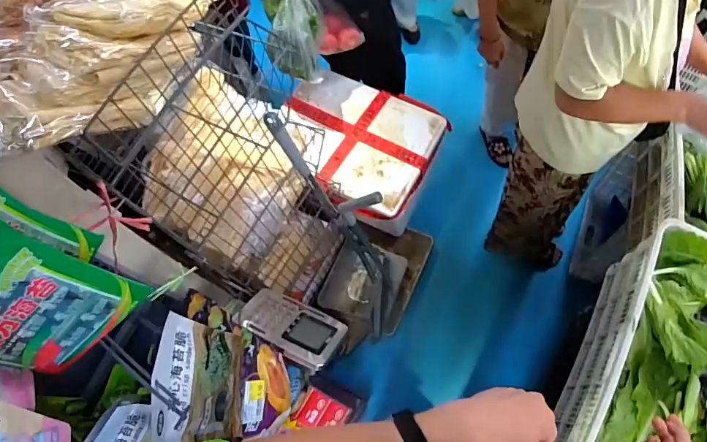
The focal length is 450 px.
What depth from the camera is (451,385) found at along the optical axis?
161.0cm

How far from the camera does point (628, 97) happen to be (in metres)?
0.686

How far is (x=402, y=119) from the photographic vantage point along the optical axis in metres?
1.510

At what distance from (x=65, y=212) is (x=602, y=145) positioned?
110.8cm

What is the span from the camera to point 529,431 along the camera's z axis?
42.1 centimetres

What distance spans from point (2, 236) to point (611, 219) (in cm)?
199.5

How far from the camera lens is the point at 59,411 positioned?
61.5cm

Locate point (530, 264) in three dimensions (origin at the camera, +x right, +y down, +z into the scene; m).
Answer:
(0.684, 0.180, 1.646)

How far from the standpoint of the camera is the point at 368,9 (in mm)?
1321

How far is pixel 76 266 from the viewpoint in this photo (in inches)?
11.32

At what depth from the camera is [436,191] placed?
183.3 cm

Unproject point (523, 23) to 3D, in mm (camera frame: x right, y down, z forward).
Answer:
(495, -562, 1142)

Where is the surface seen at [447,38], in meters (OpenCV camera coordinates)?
(0.515, -0.984, 2.260)

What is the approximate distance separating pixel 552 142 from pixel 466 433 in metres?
0.755

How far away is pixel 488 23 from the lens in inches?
44.30
